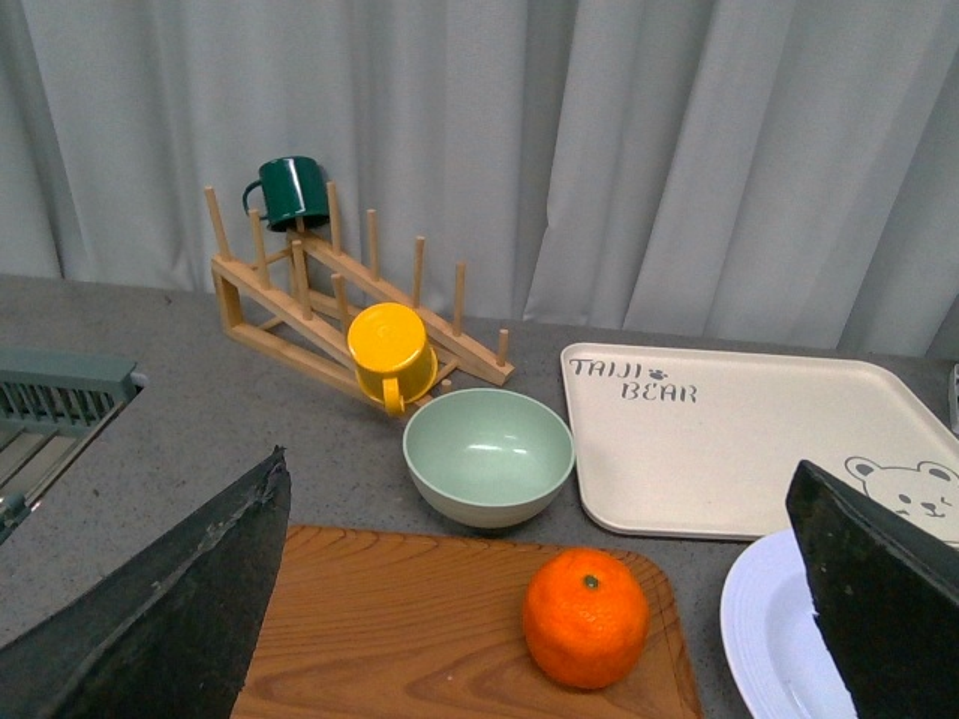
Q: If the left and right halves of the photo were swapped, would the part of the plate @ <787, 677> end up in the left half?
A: Yes
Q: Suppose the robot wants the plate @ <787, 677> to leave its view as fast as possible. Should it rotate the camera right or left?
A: Left
